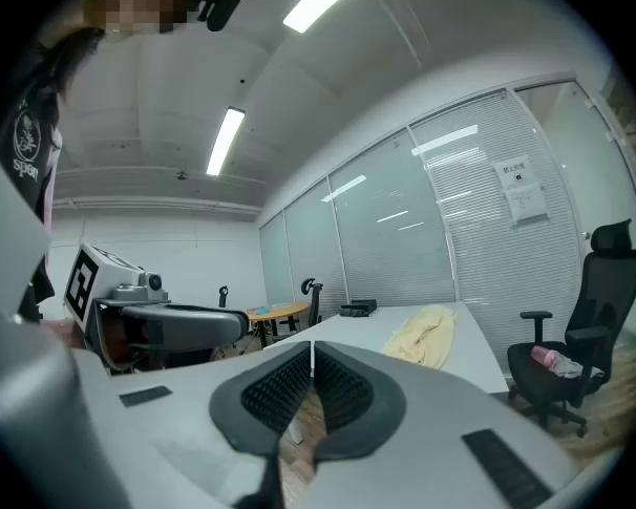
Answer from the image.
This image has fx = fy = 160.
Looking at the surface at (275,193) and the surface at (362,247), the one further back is the surface at (275,193).
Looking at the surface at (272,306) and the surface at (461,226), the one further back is the surface at (272,306).
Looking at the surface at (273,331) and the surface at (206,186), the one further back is the surface at (206,186).
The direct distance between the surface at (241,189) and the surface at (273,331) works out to 2.95 meters.
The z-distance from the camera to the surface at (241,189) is 3.18 meters.
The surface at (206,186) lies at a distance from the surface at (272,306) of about 2.75 meters.
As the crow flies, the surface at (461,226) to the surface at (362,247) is 0.90 meters.
